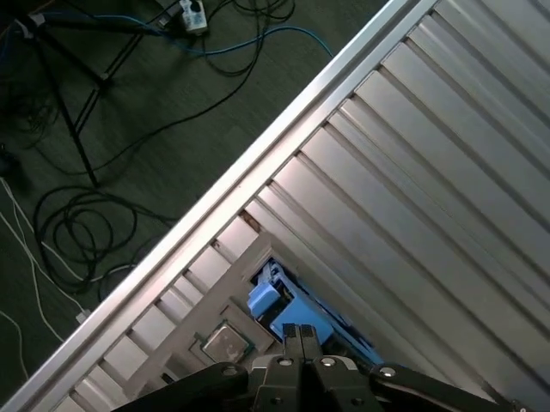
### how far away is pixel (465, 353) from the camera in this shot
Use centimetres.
around 33.3 centimetres

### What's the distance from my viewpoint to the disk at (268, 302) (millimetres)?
around 169 millimetres

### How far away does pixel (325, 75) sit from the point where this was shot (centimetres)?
around 33.4 centimetres

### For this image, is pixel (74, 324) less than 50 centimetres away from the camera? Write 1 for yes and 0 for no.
0

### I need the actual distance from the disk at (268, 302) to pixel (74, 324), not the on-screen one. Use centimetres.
around 125.4 centimetres

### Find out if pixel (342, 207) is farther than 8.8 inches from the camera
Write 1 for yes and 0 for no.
1

